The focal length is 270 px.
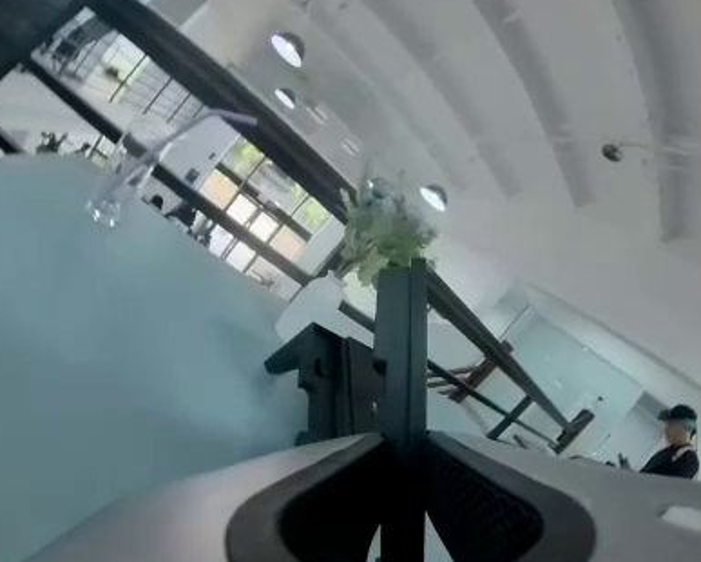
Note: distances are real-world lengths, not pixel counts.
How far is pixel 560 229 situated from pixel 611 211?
78.5cm

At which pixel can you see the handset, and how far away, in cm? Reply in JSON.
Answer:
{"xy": [401, 356], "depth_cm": 10.6}

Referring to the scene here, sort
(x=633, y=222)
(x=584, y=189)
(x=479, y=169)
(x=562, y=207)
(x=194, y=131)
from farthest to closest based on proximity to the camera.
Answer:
(x=194, y=131), (x=479, y=169), (x=562, y=207), (x=584, y=189), (x=633, y=222)

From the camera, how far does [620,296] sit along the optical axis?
2265mm

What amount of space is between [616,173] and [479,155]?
229.5 centimetres

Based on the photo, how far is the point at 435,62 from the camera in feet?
10.558

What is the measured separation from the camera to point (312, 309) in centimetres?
40.2

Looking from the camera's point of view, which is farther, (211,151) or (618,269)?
(211,151)

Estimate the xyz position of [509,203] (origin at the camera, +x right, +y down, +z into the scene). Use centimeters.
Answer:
(274.2, -140.2, 417.3)

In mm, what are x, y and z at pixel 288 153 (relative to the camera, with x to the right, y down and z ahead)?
(-130, -258, 538)

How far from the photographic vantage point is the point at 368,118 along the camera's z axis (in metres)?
5.356

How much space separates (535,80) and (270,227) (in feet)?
20.771

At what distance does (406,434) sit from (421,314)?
4.9 centimetres

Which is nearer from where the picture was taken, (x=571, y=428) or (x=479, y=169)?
(x=571, y=428)

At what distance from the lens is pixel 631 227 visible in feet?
7.822

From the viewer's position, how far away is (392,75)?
3.972 metres

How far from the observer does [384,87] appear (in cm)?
433.1

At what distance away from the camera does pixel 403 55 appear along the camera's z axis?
3466mm
